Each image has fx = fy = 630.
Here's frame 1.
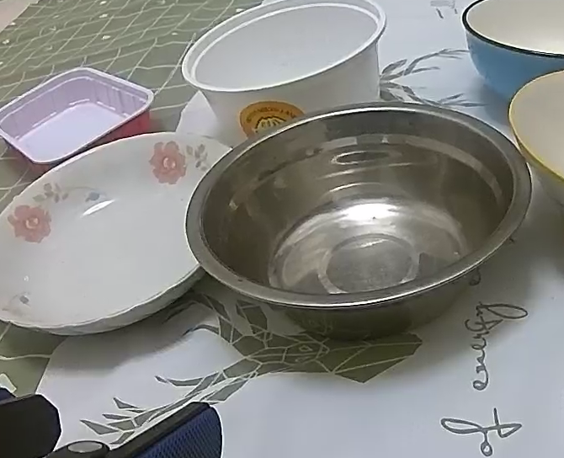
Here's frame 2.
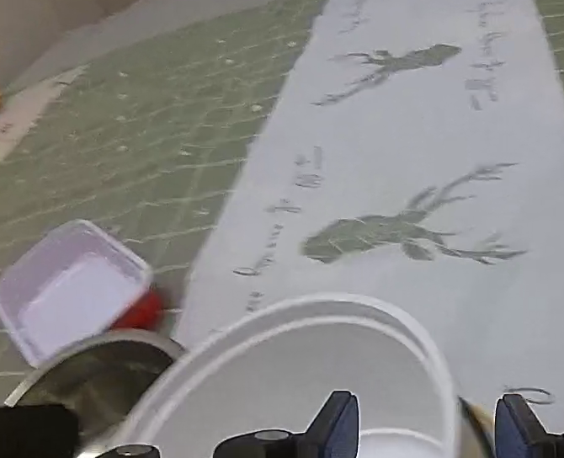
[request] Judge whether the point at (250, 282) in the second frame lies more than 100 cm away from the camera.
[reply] nope
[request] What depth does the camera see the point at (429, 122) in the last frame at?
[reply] ~53.6 cm
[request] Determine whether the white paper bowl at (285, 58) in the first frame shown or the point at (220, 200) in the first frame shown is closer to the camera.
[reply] the point at (220, 200) in the first frame shown
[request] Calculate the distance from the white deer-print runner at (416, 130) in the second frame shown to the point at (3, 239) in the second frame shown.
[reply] ~50.2 cm
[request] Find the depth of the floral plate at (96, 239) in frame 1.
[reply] ~41.9 cm
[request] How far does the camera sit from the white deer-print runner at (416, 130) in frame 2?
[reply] ~53.4 cm
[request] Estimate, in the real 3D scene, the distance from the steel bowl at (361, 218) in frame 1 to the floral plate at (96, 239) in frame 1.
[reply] ~18.2 cm
